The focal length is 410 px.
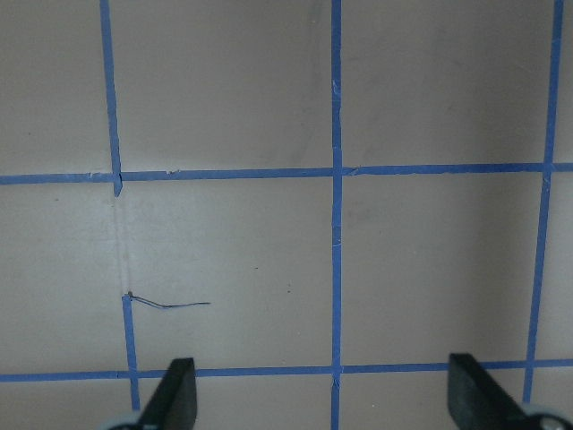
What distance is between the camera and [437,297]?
49.2 cm

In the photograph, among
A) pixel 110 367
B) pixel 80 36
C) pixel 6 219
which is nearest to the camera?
pixel 80 36

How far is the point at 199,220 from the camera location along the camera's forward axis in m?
0.47

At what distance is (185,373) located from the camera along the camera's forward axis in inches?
5.23

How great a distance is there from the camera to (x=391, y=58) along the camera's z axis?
1.461ft

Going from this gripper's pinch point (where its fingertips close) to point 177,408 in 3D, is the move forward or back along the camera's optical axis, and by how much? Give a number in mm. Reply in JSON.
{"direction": "back", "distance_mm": 38}

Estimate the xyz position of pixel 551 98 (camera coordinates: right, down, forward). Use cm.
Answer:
(28.6, -12.6, 45.5)

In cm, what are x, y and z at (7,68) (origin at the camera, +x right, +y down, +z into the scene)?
(-30.5, -15.4, 44.1)

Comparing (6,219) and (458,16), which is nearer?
(458,16)

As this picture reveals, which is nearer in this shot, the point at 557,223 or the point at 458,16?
the point at 458,16

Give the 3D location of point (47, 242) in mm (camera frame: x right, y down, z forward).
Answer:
(-280, 35, 473)

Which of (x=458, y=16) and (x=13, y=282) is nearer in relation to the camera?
(x=458, y=16)

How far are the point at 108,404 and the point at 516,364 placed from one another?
50.5 centimetres

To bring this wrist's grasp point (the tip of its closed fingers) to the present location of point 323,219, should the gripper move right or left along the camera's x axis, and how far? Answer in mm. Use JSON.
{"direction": "right", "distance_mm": 26}

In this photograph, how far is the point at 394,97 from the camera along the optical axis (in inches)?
17.81

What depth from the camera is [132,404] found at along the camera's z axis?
1.668ft

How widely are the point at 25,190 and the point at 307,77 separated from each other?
1.111ft

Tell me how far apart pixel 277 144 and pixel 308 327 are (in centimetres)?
21.9

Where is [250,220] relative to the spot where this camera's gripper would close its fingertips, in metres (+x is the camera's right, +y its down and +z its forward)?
(-0.058, -0.050, 0.313)

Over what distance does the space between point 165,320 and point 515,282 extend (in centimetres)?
41.8

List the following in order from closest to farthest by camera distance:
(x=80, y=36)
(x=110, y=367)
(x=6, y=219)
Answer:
(x=80, y=36)
(x=6, y=219)
(x=110, y=367)

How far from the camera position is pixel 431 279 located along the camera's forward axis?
488 millimetres

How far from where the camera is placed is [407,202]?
0.47 meters

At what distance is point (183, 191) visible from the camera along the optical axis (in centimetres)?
46.6

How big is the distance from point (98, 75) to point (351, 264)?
1.146 ft

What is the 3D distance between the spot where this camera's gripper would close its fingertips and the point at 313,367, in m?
0.37
